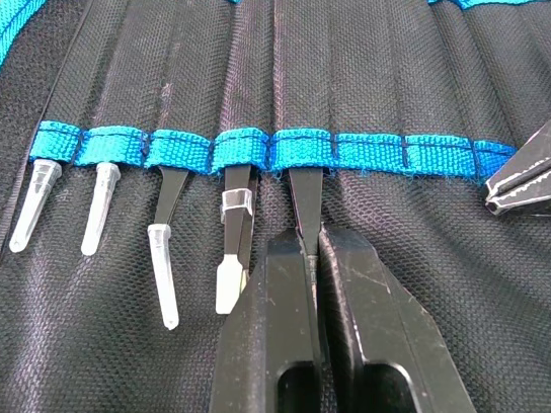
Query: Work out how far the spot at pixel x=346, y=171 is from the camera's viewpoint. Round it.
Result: 11 cm
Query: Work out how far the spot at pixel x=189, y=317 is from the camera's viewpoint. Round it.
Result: 9 cm
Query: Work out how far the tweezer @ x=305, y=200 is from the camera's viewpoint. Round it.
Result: 10 cm
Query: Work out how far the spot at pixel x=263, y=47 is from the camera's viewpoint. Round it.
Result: 13 cm
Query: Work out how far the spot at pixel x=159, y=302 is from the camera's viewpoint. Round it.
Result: 9 cm
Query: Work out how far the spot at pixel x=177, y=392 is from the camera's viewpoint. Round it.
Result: 8 cm
